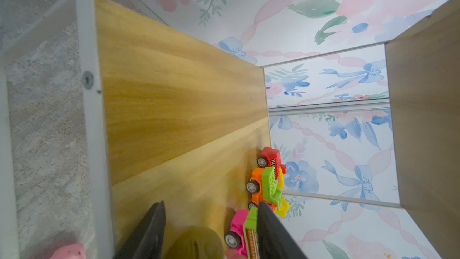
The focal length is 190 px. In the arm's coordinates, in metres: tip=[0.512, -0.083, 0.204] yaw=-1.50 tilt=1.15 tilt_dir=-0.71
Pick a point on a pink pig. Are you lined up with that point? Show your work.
Pink pig: at (70, 256)
Where the gripper would land if lowered vertically: (50, 183)
Gap right in the picture ≈ 0.017 m
Gap up in the picture ≈ -0.061 m
Picture right, in the arm's axes = (cos(yaw), sin(yaw)) = (cos(-1.50), sin(-1.50)) = (0.071, -0.997)
Picture up, in the arm's axes = (-sin(yaw), cos(yaw)) = (0.997, 0.071)
Move = gap right × picture right + gap up × picture up = 0.017 × (0.071, -0.997) + (-0.061) × (0.997, 0.071) = (-0.060, -0.021) m
Target = tip + move = (0.512, -0.083) + (-0.060, -0.021) = (0.452, -0.104) m
Distance to move = √((-0.060)² + (-0.021)²) = 0.064 m
Lined up (within 0.02 m)? 0.064 ≥ 0.02, so no
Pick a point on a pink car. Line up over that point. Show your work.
Pink car: at (241, 237)
Where the gripper would land if lowered vertically: (50, 183)
Gap right in the picture ≈ 0.078 m
Gap up in the picture ≈ -0.038 m
Picture right, in the arm's axes = (cos(yaw), sin(yaw)) = (cos(-1.50), sin(-1.50)) = (0.071, -0.997)
Picture up, in the arm's axes = (-sin(yaw), cos(yaw)) = (0.997, 0.071)
Move = gap right × picture right + gap up × picture up = 0.078 × (0.071, -0.997) + (-0.038) × (0.997, 0.071) = (-0.032, -0.080) m
Target = tip + move = (0.512, -0.083) + (-0.032, -0.080) = (0.480, -0.163) m
Distance to move = √((-0.032)² + (-0.080)²) = 0.086 m
Lined up to begin with (within 0.02 m)? 0.086 ≥ 0.02, so no
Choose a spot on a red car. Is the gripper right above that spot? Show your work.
Red car: at (269, 158)
Where the gripper would land if lowered vertically: (50, 183)
Gap right in the picture ≈ 0.172 m
Gap up in the picture ≈ 0.020 m
Picture right, in the arm's axes = (cos(yaw), sin(yaw)) = (cos(-1.50), sin(-1.50)) = (0.071, -0.997)
Picture up, in the arm's axes = (-sin(yaw), cos(yaw)) = (0.997, 0.071)
Move = gap right × picture right + gap up × picture up = 0.172 × (0.071, -0.997) + 0.020 × (0.997, 0.071) = (0.032, -0.170) m
Target = tip + move = (0.512, -0.083) + (0.032, -0.170) = (0.544, -0.253) m
Distance to move = √(0.032² + (-0.170)²) = 0.173 m
Lined up (within 0.02 m)? 0.173 ≥ 0.02, so no
